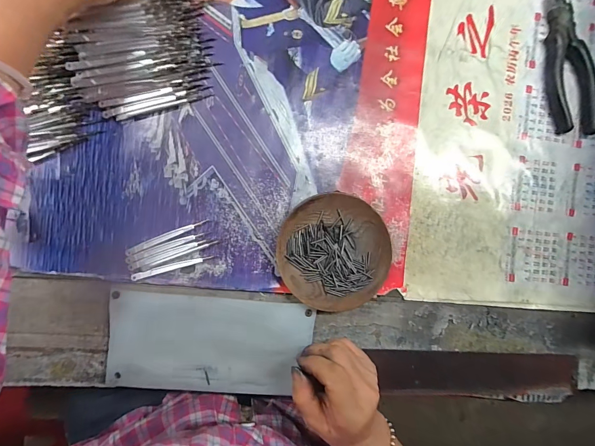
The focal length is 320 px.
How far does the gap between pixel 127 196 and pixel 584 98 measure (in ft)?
1.68

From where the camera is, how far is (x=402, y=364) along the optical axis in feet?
1.18

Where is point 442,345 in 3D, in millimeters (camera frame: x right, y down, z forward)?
(162, 138, 365)

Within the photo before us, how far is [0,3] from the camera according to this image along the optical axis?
0.661ft

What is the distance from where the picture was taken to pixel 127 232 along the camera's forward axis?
310mm

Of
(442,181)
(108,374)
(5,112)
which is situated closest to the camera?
(5,112)

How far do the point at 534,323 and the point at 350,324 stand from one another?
221 millimetres

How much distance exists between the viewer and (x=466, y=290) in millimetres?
367

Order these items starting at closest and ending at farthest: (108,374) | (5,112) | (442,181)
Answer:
(5,112), (108,374), (442,181)

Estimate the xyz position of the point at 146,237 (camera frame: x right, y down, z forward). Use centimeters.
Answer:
(-15.0, 1.5, 31.3)

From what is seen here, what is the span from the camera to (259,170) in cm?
33.2

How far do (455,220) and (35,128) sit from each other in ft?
1.42

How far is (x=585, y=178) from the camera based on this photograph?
1.284 ft

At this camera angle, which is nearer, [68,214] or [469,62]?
[68,214]

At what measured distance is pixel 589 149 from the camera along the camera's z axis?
389 mm

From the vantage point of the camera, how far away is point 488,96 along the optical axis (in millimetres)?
370

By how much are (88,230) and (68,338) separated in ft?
0.35

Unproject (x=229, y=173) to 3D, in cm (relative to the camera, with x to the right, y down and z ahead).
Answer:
(-7.0, -5.1, 32.7)

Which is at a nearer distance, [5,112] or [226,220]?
[5,112]

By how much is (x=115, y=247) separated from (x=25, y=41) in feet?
0.57

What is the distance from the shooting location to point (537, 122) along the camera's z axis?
1.242 feet

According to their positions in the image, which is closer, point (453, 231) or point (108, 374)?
point (108, 374)

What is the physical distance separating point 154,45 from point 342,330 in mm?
341
